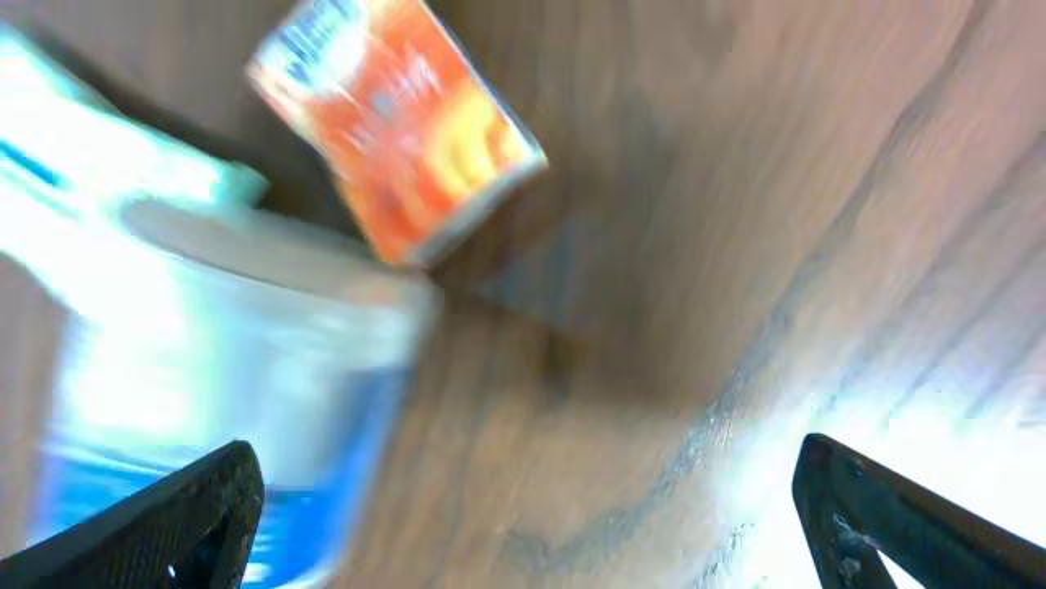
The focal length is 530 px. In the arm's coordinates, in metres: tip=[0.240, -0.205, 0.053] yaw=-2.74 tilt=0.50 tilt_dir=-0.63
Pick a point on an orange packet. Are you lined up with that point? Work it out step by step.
Orange packet: at (362, 72)
Where the gripper would land: (578, 409)
Offset right in the picture: about -0.053 m
Offset up in the picture: about 0.092 m
Picture right, in the arm's axes = (cos(yaw), sin(yaw)) = (cos(-2.74), sin(-2.74)) = (-0.920, -0.391)
Picture up, in the arm's axes = (-sin(yaw), cos(yaw)) = (0.391, -0.920)
Move = offset right * picture right + offset up * picture up = -0.053 * (-0.920, -0.391) + 0.092 * (0.391, -0.920) = (0.085, -0.064) m
Goal = tip + move = (0.240, -0.205) + (0.085, -0.064) = (0.325, -0.269) m
Distance to move = sqrt(0.085^2 + (-0.064)^2) = 0.106 m
Lined up (within 0.02 m)? 0.106 >= 0.02, so no
